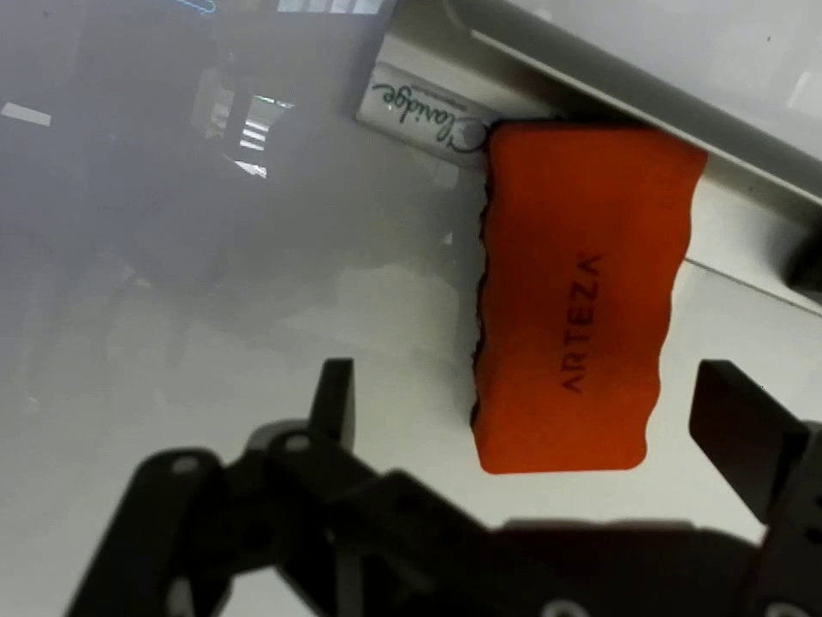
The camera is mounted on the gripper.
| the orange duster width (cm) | 5.5 |
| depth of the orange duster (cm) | 16.8 |
